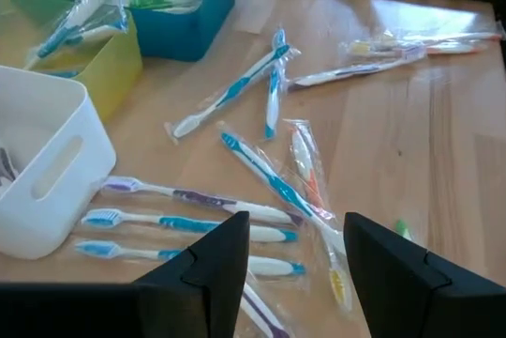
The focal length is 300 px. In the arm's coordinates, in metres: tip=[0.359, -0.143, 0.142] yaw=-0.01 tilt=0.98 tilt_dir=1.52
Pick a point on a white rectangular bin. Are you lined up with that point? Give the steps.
White rectangular bin: pixel (17, 159)
Spot straight below the gripper: (273, 310)
Offset right in the picture ≈ -0.251 m
Offset up in the picture ≈ 0.137 m
Picture right, in the arm's axes = (cos(yaw), sin(yaw)) = (cos(-0.01), sin(-0.01)) = (1.000, -0.010)
Picture up, in the arm's axes = (-sin(yaw), cos(yaw)) = (0.010, 1.000)
Move = offset right × picture right + offset up × picture up = -0.251 × (1.000, -0.010) + 0.137 × (0.010, 1.000) = (-0.250, 0.140) m
Target = tip + move = (0.359, -0.143) + (-0.250, 0.140) = (0.109, -0.003) m
Length of the move = √((-0.250)² + 0.140²) = 0.287 m
Lined up (within 0.02 m)? 0.287 ≥ 0.02, so no
